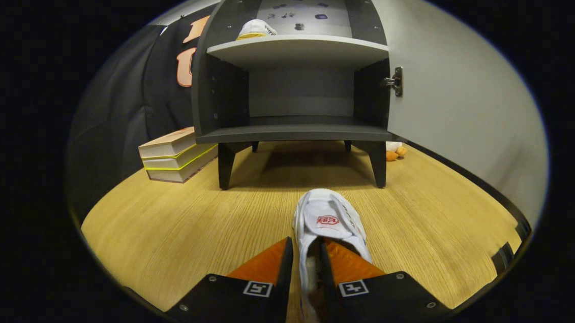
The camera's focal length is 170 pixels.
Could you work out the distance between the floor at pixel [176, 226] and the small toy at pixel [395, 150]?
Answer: 56.3 cm
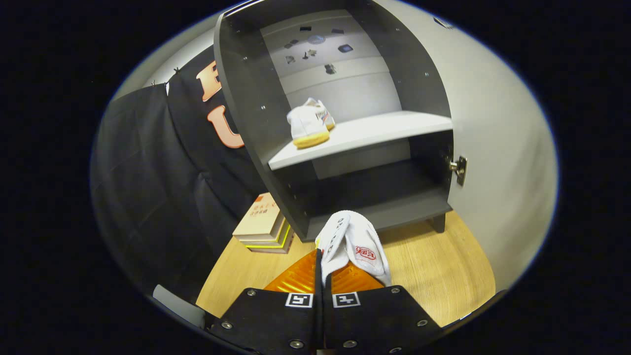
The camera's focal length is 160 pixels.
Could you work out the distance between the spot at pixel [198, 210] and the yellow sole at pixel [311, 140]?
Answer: 90.5 cm
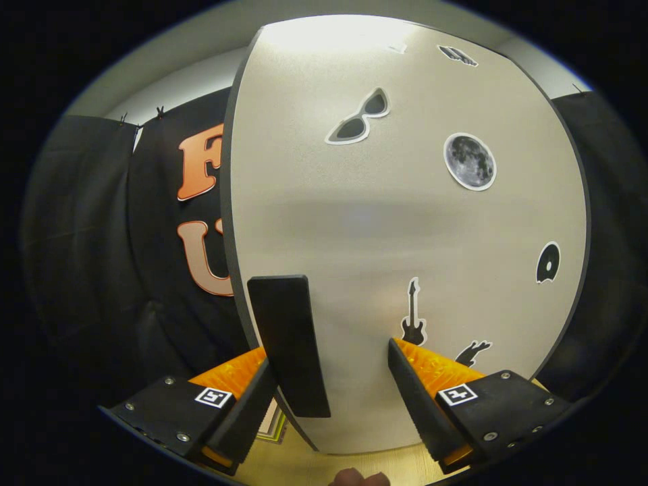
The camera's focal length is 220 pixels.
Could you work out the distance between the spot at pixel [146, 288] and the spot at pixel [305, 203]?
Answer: 100.2 cm
